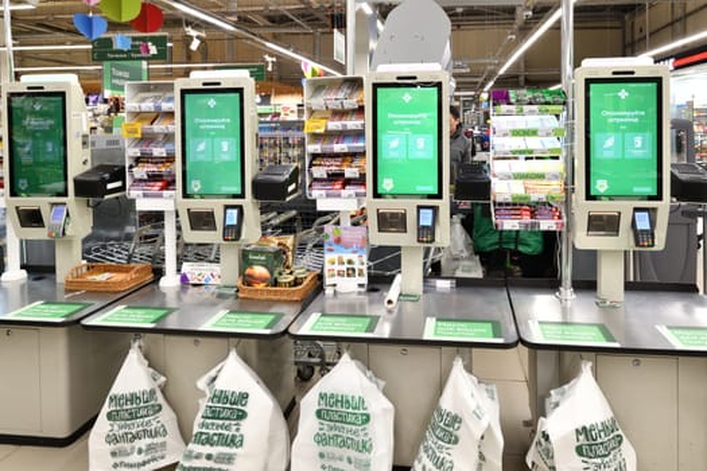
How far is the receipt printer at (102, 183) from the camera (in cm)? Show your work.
Endpoints: (73, 181), (125, 181)
Real size ≈ 30.3 cm
Apparent size = 125 − 73 = 52 px
Focal length ≈ 660 px
Depth = focal length × real size ÷ apparent size = 660 × 30.3 ÷ 52 = 384.6 cm
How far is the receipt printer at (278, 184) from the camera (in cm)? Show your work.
Endpoints: (252, 182), (299, 182)
Real size ≈ 25.3 cm
Apparent size = 299 − 252 = 47 px
Depth = focal length × real size ÷ apparent size = 660 × 25.3 ÷ 47 = 355.3 cm
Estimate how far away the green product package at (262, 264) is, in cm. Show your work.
Endpoints: (239, 264), (284, 264)
Real size ≈ 23.8 cm
Apparent size = 284 − 239 = 45 px
Depth = focal length × real size ÷ apparent size = 660 × 23.8 ÷ 45 = 349.1 cm
